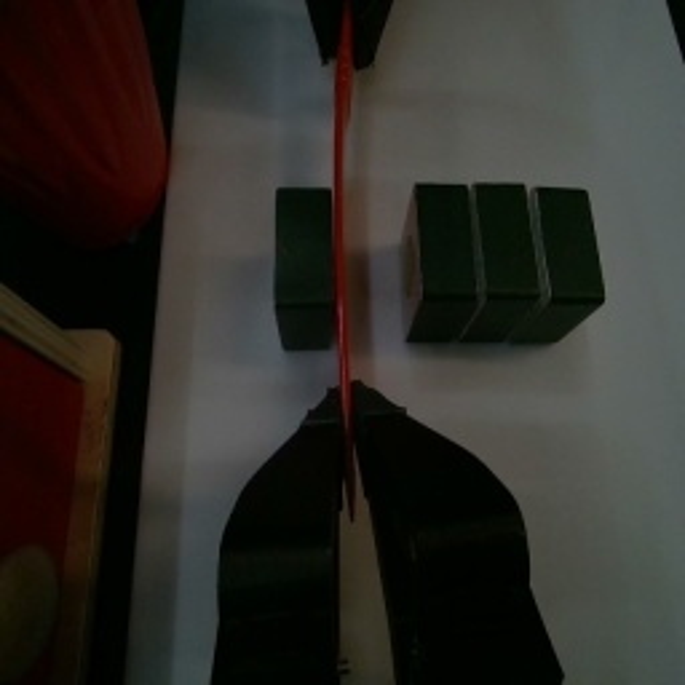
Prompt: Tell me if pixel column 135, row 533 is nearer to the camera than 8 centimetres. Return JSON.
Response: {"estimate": false}

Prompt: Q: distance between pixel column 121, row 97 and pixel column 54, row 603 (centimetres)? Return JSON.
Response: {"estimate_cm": 12.4}

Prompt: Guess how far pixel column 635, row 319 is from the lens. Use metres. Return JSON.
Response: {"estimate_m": 0.168}

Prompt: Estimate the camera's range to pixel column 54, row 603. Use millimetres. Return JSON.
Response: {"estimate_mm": 127}

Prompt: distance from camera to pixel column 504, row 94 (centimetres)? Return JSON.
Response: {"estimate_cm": 19.9}

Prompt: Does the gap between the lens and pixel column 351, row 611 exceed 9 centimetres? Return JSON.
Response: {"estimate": true}

